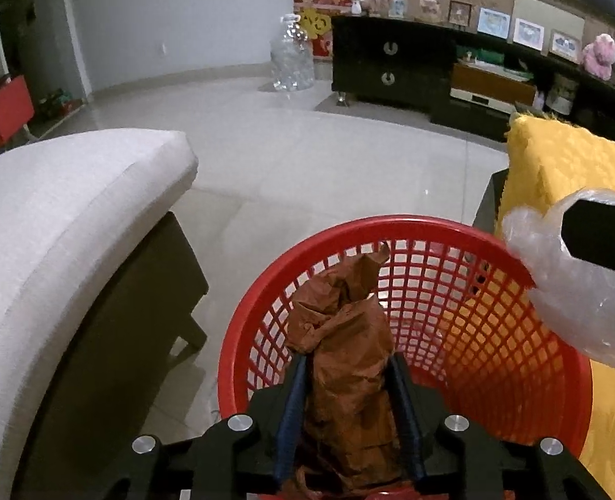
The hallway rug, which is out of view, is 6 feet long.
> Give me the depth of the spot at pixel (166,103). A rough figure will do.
Estimated at 68 inches.
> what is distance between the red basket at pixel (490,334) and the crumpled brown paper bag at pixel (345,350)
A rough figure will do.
My estimate is 6 inches.
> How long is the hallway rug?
6 feet
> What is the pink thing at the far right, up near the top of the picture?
It looks like a pink stuffed toy.
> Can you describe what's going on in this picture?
A gripper is at a crumpled brown bag in a red plastic basket, in a tiled room with a pale cushioned seat, a yellow cloth and a dark cabinet at the back.
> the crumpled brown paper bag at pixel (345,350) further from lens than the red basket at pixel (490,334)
No.
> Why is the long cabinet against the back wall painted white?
It isn't white; it's black.
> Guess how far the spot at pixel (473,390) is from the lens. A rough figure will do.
It's roughly 9 inches from the lens.
